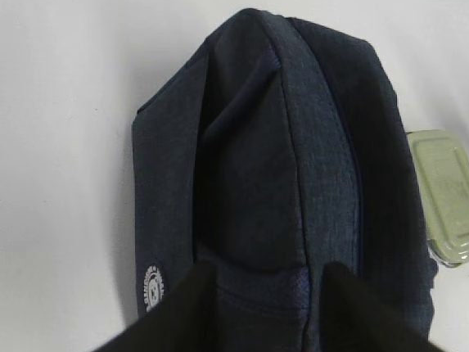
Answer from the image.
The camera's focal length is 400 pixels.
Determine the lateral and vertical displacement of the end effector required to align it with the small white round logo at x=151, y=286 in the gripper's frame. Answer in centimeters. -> 7.2cm to the left; 8.0cm down
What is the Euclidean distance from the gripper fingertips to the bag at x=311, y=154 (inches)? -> 2.8in
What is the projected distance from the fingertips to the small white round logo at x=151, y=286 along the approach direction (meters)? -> 0.110m
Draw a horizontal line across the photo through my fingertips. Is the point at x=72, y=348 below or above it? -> below
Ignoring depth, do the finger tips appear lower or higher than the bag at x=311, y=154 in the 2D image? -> lower
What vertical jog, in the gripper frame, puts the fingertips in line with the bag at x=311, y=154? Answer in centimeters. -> 2.1cm up
